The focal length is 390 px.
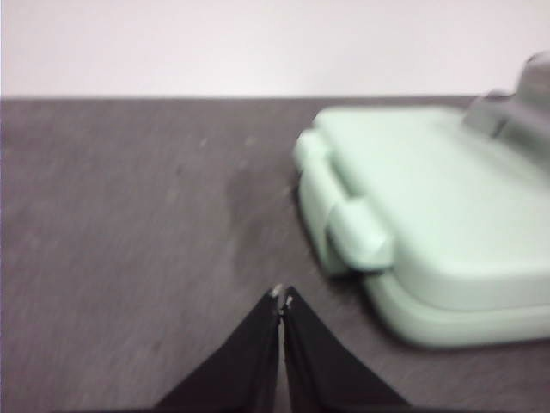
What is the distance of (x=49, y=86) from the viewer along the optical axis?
0.63 metres

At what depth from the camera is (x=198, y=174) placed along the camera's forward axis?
44.6 cm

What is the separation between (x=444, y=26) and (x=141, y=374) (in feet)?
2.40

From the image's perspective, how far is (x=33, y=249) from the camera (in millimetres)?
325

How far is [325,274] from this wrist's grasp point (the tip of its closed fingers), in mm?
197

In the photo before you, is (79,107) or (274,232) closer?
(274,232)

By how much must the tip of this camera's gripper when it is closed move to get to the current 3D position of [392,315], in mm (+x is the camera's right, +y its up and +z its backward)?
(65, -35, -110)

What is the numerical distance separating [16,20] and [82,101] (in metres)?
0.14

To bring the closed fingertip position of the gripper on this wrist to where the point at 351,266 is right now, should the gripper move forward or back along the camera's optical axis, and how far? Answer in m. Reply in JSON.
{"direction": "forward", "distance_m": 0.118}

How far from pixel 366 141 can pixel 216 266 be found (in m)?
0.16

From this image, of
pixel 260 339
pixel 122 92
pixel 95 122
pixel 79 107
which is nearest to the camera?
pixel 260 339

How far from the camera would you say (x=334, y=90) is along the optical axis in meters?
0.72

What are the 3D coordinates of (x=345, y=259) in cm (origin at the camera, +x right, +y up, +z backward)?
(4.0, -3.3, -24.7)

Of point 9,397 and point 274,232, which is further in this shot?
point 274,232

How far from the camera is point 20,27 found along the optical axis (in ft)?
1.90

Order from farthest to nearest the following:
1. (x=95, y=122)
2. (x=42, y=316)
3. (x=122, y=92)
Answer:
1. (x=122, y=92)
2. (x=95, y=122)
3. (x=42, y=316)

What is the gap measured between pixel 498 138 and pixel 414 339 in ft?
0.65

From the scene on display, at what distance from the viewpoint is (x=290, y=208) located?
15.59 inches

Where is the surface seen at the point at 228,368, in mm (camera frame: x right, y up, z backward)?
(-11, -32, -77)

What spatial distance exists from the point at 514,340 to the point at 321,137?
21.3 cm

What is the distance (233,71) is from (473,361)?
574 mm

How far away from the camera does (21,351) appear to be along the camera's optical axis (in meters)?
0.24

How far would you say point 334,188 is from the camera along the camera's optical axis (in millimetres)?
293

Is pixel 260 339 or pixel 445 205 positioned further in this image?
pixel 445 205

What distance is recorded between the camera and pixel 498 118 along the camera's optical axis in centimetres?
32.2

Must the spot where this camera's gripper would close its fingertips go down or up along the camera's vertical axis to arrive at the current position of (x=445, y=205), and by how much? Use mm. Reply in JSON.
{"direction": "up", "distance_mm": 31}

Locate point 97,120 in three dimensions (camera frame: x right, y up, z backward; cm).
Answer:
(-26.5, 12.5, -56.6)
